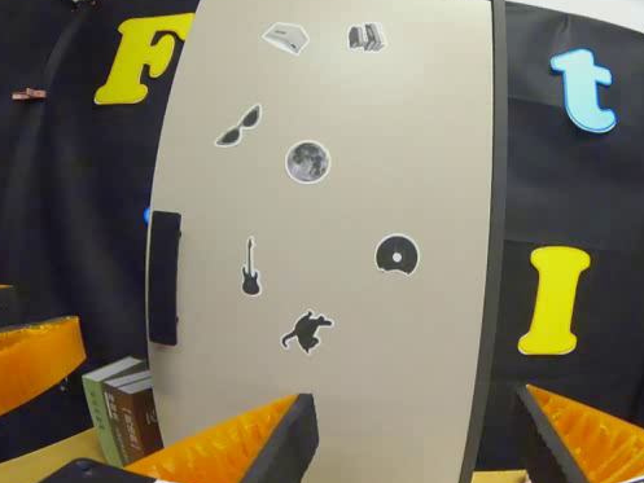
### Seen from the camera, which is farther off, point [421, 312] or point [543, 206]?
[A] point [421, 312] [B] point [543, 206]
B

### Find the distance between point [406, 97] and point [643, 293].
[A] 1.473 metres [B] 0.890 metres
B

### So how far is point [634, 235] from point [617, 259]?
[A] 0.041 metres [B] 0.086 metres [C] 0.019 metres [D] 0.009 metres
B

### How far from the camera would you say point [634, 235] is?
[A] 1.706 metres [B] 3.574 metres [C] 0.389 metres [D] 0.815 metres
D

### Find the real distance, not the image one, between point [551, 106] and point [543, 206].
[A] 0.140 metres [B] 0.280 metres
B

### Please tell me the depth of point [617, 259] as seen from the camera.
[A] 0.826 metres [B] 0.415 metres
A

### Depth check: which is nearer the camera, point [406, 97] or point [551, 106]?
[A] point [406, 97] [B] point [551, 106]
A

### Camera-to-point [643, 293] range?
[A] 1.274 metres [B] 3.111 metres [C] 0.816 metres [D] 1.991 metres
C

